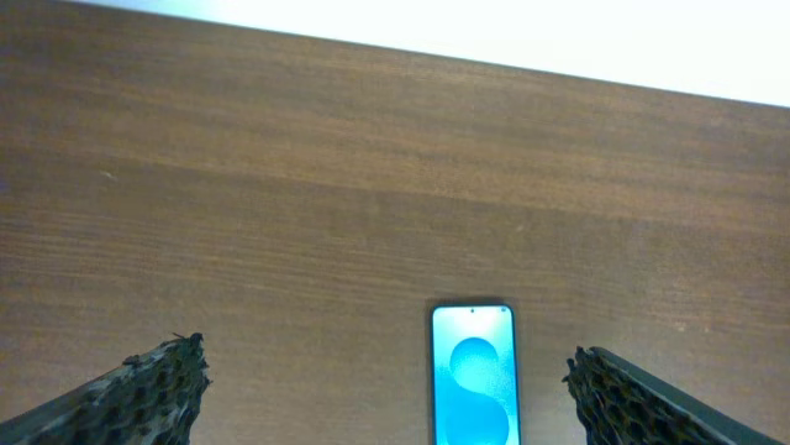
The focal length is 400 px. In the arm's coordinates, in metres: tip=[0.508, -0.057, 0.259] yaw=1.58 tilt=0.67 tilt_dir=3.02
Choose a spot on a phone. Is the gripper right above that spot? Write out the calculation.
Phone: pixel (473, 329)
Spot straight below the gripper: (362, 324)
Gap right in the picture ~ 0.098 m
Gap up in the picture ~ -0.004 m
Picture right, in the arm's axes = (cos(yaw), sin(yaw)) = (cos(1.58), sin(1.58)) = (-0.009, 1.000)
Picture up, in the arm's axes = (-sin(yaw), cos(yaw)) = (-1.000, -0.009)
Move = gap right * picture right + gap up * picture up = 0.098 * (-0.009, 1.000) + (-0.004) * (-1.000, -0.009) = (0.003, 0.098) m
Goal = tip + move = (0.508, -0.057) + (0.003, 0.098) = (0.511, 0.041) m
Length of the move = sqrt(0.003**2 + 0.098**2) = 0.098 m
Lined up (within 0.02 m)? 0.098 >= 0.02, so no
